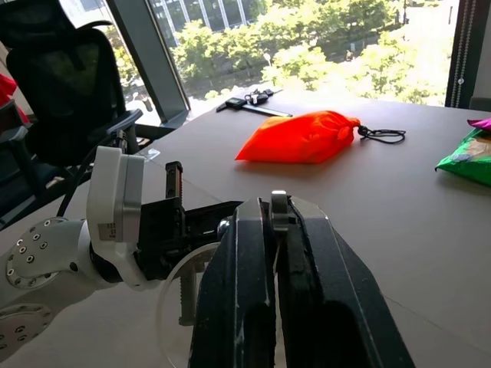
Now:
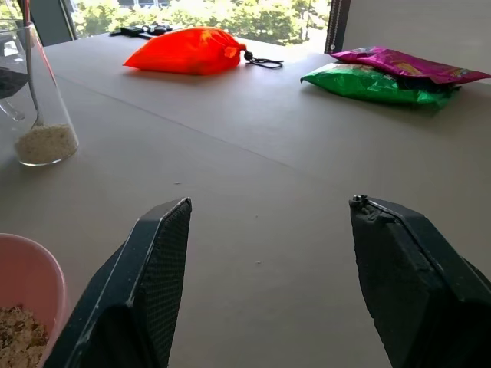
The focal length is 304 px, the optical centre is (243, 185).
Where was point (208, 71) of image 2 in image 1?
[321, 159]
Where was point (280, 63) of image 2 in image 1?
[401, 134]
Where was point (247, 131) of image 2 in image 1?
[382, 261]
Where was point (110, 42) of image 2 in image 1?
[218, 122]
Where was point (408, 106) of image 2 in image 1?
out of view
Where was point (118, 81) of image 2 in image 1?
[231, 179]
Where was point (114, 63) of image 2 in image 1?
[224, 152]
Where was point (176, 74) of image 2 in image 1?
[288, 165]
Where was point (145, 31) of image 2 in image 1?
[248, 101]
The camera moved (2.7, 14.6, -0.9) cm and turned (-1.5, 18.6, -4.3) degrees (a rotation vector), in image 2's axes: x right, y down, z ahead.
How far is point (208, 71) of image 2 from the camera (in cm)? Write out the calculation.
Same point in image 1: (321, 159)
Lens distortion: small
Corrected for the turn = (321, 159) rotated by (1.5, -18.6, 4.3) degrees = (223, 154)
Parallax in y = 154 − 71 = 83 px
Pixels from centre = 154 − 185 = -31 px
Depth = (focal length × move down − pixels from centre × move ahead) / parallax = (304 × 14.6 − (-31) × (-0.9)) / 83 = (4438.4 − 27.9) / 83 = 4410.5 / 83 = 53.1 cm
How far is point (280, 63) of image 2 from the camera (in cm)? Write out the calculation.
Same point in image 1: (401, 134)
Lens distortion: small
Corrected for the turn = (401, 134) rotated by (1.5, -18.6, 4.3) degrees = (294, 139)
Parallax in y = 139 − 63 = 76 px
Pixels from centre = 139 − 185 = -46 px
Depth = (focal length × move down − pixels from centre × move ahead) / parallax = (304 × 14.6 − (-46) × (-0.9)) / 76 = (4438.4 − 41.4) / 76 = 4397 / 76 = 57.9 cm
